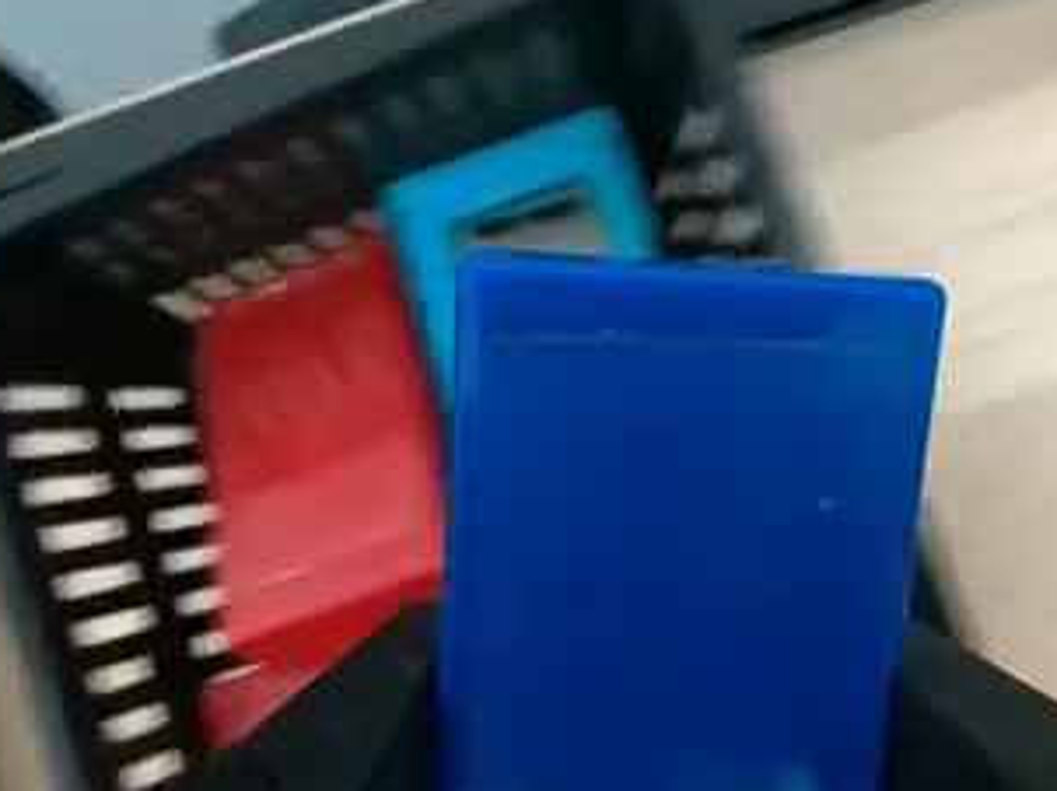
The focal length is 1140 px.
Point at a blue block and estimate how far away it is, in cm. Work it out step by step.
Pixel: (694, 404)
Edges: (443, 635), (894, 667)
Size in pixels = sqrt((894 - 443)^2 + (667 - 635)^2) = 452 px
Physical size: about 3.4 cm
Depth = focal length * physical size / size in pixels = 1140 * 3.4 / 452 = 8.6 cm
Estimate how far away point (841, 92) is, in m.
0.179
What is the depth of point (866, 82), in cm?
17.8
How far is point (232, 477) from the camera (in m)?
0.157
